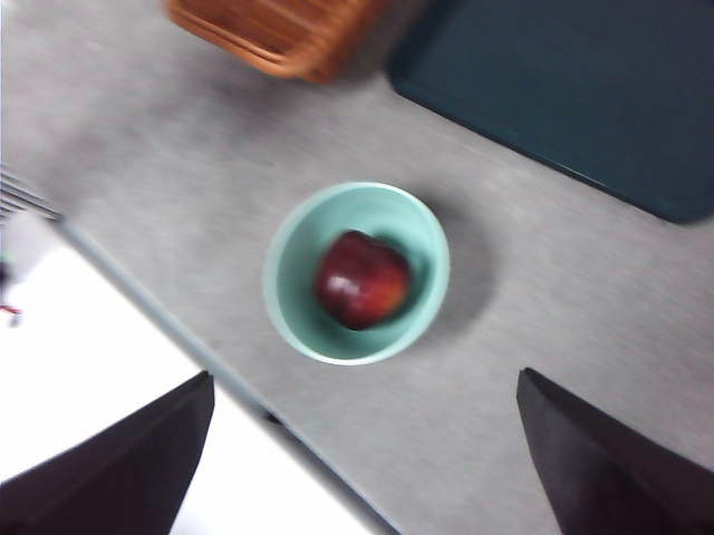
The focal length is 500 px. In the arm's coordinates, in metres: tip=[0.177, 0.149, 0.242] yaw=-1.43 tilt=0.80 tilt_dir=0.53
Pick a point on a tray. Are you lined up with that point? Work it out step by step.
Tray: pixel (580, 100)
Spot straight below the gripper: (493, 429)
Offset right in the image ≈ 0.078 m
Offset up in the image ≈ 0.216 m
Image right, in the arm's axes = (cos(yaw), sin(yaw)) = (cos(-1.43), sin(-1.43)) = (0.140, -0.990)
Image up, in the arm's axes = (-sin(yaw), cos(yaw)) = (0.990, 0.140)
Move = offset right × image right + offset up × image up = 0.078 × (0.140, -0.990) + 0.216 × (0.990, 0.140) = (0.225, -0.047) m
Goal = tip + move = (0.177, 0.149) + (0.225, -0.047) = (0.402, 0.102) m
Length of the move = √(0.225² + (-0.047)²) = 0.230 m
Lined up (within 0.02 m)? 0.230 ≥ 0.02, so no
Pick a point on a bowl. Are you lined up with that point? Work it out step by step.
Bowl: pixel (292, 302)
Spot straight below the gripper: (493, 429)
Offset right in the image ≈ -0.116 m
Offset up in the image ≈ 0.078 m
Image right, in the arm's axes = (cos(yaw), sin(yaw)) = (cos(-1.43), sin(-1.43)) = (0.140, -0.990)
Image up, in the arm's axes = (-sin(yaw), cos(yaw)) = (0.990, 0.140)
Move = offset right × image right + offset up × image up = -0.116 × (0.140, -0.990) + 0.078 × (0.990, 0.140) = (0.061, 0.126) m
Goal = tip + move = (0.177, 0.149) + (0.061, 0.126) = (0.238, 0.275) m
Length of the move = √(0.061² + 0.126²) = 0.140 m
Lined up (within 0.02 m)? 0.140 ≥ 0.02, so no
